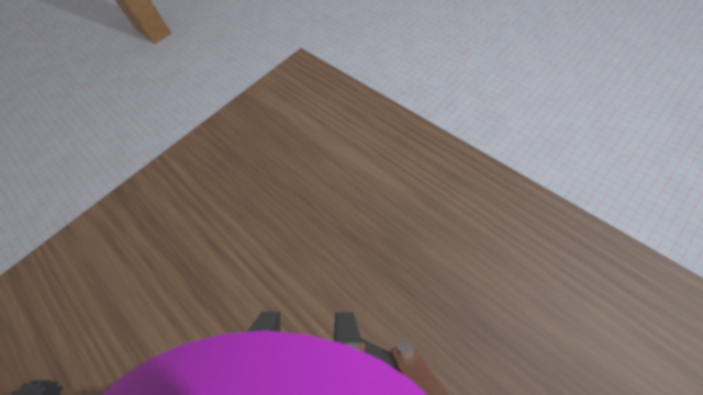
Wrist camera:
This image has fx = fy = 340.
how far away is the surface at (256, 191) from the camera in this shot
A: 32.9 inches
B: 51.7 inches
C: 13.3 inches
D: 21.0 inches
-> C
how far away is the surface at (588, 196) from the camera in this shot
A: 18.8 inches
B: 39.8 inches
-> B
how far away is the surface at (65, 193) from the camera in this shot
A: 32.0 inches
B: 71.7 inches
C: 47.9 inches
-> C
how far away is the surface at (44, 349) from the camera in this shot
A: 22.2 inches
B: 5.6 inches
C: 11.2 inches
D: 43.9 inches
-> C
how far away is the surface at (582, 42) from the camera in this shot
A: 52.1 inches
B: 25.9 inches
-> A
